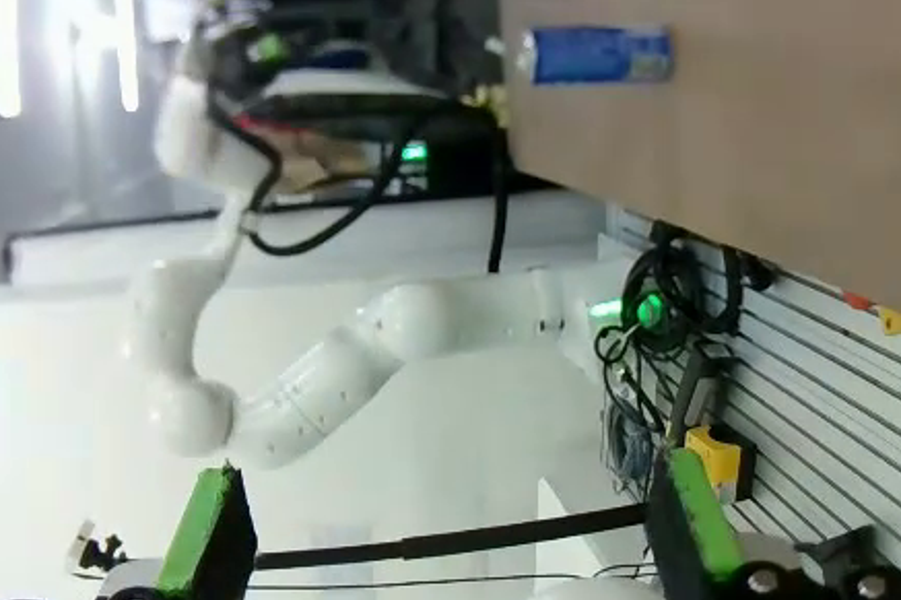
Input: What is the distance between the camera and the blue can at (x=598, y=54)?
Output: About 60.7 cm.
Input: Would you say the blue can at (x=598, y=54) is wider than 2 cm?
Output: Yep.
